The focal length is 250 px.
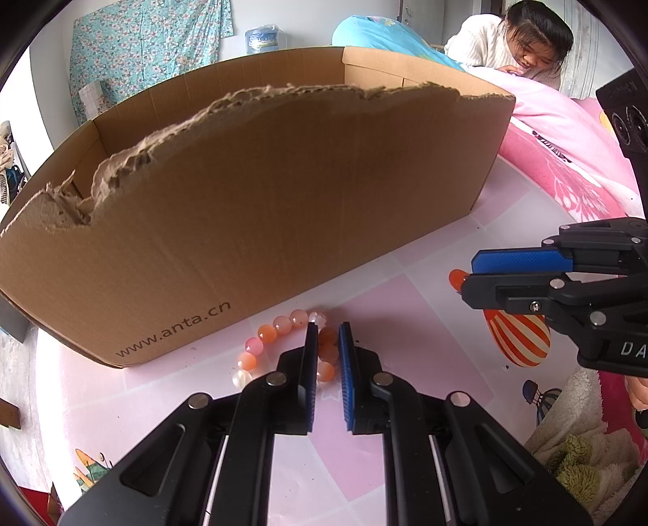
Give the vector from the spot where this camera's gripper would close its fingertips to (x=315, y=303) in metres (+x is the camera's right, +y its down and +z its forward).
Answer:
(-0.005, -0.017, 0.012)

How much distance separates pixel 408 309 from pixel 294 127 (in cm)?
11.4

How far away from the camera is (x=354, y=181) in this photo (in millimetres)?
97

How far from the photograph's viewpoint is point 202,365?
119 mm

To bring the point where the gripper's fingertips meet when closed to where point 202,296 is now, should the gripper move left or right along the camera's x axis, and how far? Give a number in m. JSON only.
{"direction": "left", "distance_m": 0.055}

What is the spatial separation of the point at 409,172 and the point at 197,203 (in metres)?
0.093

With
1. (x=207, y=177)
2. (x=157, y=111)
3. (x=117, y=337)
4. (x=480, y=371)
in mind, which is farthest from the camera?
(x=157, y=111)

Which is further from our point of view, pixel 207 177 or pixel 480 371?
pixel 480 371

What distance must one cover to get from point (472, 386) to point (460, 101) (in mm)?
146

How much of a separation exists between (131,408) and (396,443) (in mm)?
145

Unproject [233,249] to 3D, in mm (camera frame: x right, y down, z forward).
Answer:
(-35, -9, 92)

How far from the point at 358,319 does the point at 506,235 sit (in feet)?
0.516

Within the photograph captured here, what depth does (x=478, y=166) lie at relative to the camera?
0.136 meters

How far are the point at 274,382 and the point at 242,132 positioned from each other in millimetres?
78

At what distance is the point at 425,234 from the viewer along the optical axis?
17.2cm

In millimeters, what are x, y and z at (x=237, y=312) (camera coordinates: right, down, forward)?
(-47, 21, 127)

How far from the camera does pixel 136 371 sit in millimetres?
112

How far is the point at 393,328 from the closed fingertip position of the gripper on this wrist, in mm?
39

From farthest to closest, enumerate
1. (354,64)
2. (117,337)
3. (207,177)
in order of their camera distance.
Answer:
(354,64) → (117,337) → (207,177)

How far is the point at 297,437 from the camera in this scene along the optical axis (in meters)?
0.100

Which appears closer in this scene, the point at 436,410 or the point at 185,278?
the point at 436,410

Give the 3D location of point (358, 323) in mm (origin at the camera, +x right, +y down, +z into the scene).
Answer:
(18, 28, 135)

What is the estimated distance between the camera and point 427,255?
162 mm

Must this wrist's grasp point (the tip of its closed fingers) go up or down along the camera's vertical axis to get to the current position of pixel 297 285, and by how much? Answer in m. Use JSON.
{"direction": "up", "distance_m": 0.028}

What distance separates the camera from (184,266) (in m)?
0.085

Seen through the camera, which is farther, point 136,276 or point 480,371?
point 480,371

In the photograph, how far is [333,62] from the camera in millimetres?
213
